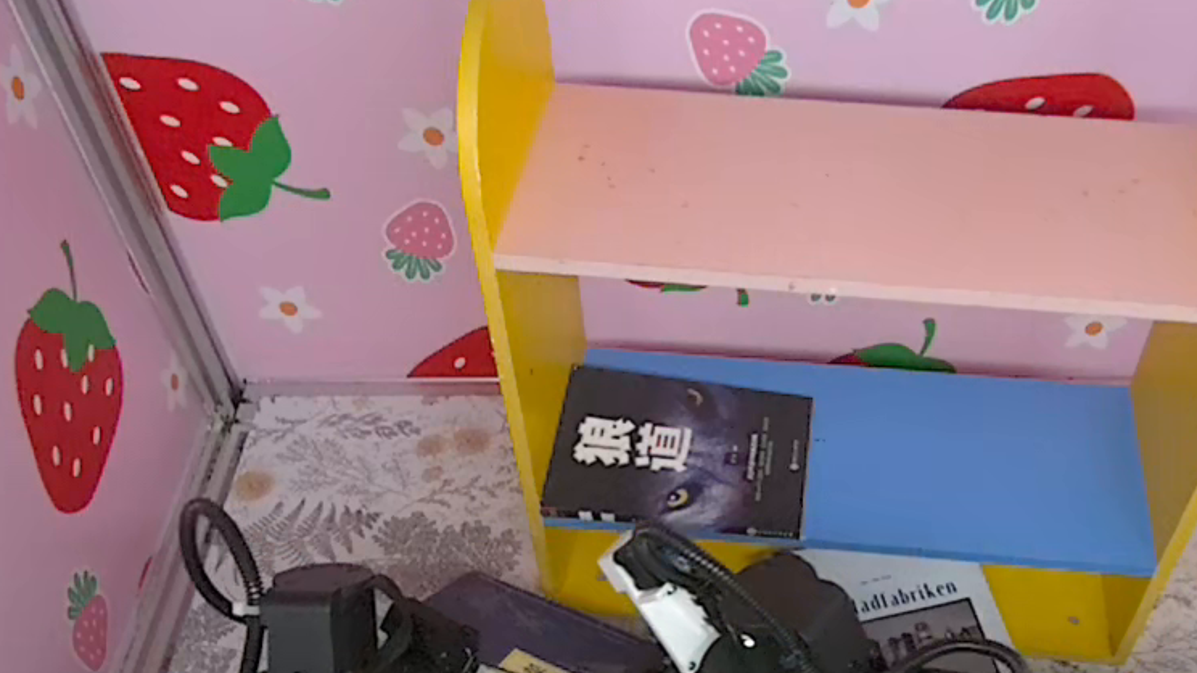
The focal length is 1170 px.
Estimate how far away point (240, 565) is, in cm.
65.9
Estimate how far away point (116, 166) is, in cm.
103.4
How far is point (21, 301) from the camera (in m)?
0.960
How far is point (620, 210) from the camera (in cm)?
78.4
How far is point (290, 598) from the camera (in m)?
0.656
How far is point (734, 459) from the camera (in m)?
0.973
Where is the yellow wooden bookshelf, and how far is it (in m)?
(567, 189), 0.793 m
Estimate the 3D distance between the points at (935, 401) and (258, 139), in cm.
65.1
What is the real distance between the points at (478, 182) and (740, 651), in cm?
32.2
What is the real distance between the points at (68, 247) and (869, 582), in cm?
74.5
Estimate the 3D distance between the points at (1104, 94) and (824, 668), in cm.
66.2
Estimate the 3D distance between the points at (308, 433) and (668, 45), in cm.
53.7
